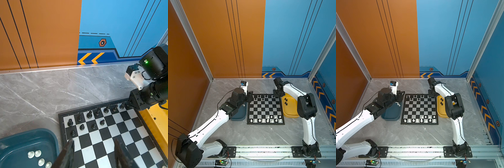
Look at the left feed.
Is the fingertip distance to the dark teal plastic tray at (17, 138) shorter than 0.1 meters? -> no
